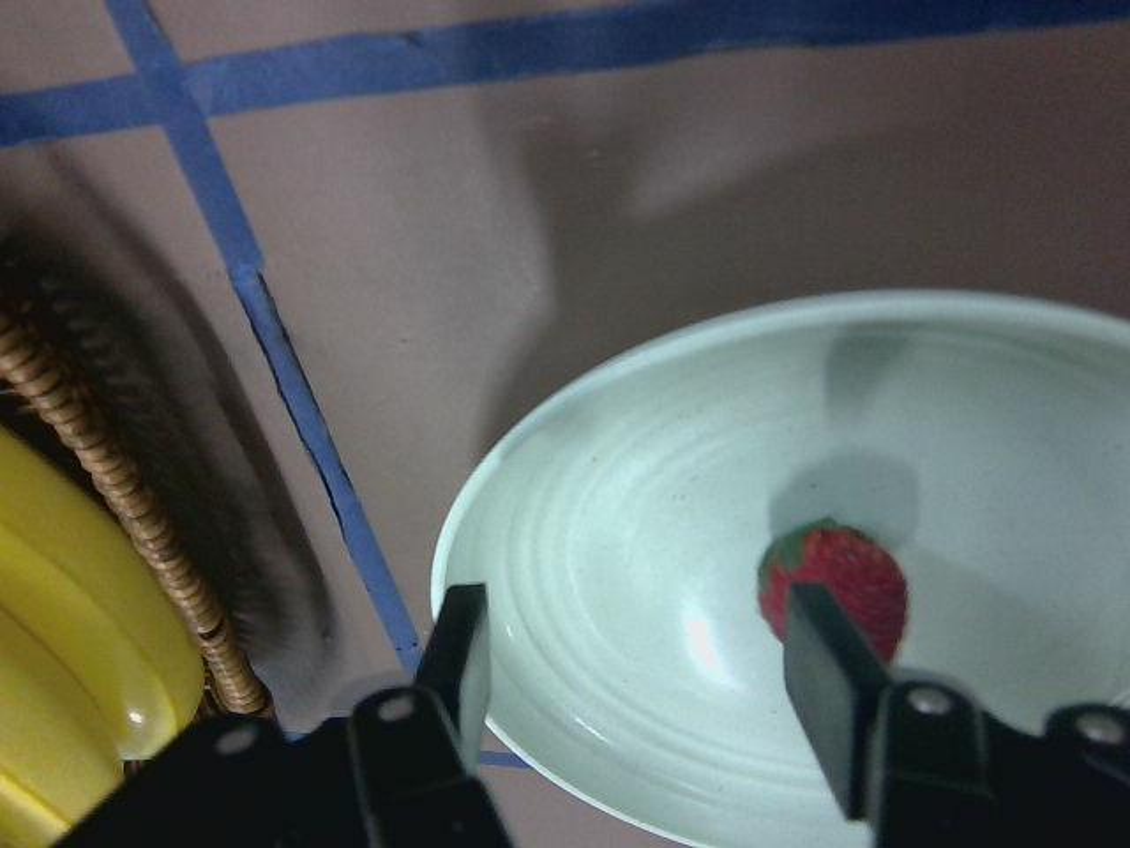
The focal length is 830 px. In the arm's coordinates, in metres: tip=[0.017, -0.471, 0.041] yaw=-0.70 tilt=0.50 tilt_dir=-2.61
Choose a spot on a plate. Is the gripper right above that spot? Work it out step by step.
Plate: at (601, 529)
Where the gripper would land: (660, 491)
Error right in the picture: about -0.014 m
Error up in the picture: about -0.014 m
Picture right, in the arm's axes = (cos(yaw), sin(yaw)) = (cos(-0.70), sin(-0.70)) = (0.765, -0.644)
Picture up, in the arm's axes = (-sin(yaw), cos(yaw)) = (0.644, 0.765)
Move = error right * picture right + error up * picture up = -0.014 * (0.765, -0.644) + (-0.014) * (0.644, 0.765) = (-0.020, -0.002) m
Target = tip + move = (0.017, -0.471) + (-0.020, -0.002) = (-0.003, -0.473) m
Distance to move = sqrt((-0.020)^2 + (-0.002)^2) = 0.02010 m
Lined up (within 0.02 m)? 0.02010 >= 0.02, so no
